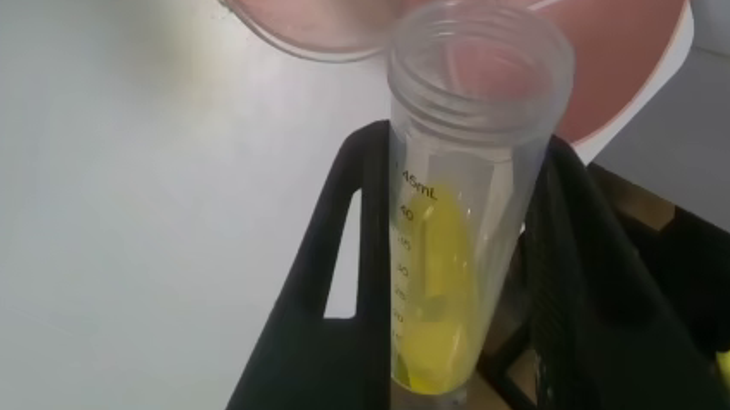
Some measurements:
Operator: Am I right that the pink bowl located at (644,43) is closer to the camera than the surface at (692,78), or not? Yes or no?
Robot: yes
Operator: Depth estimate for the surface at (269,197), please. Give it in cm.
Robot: 29.3 centimeters from the camera.
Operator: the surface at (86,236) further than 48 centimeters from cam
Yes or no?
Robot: no
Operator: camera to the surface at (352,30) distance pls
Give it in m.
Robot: 0.269 meters, roughly.
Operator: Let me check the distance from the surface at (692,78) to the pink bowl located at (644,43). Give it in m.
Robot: About 0.235 meters apart.
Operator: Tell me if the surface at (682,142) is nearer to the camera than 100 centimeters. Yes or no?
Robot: yes
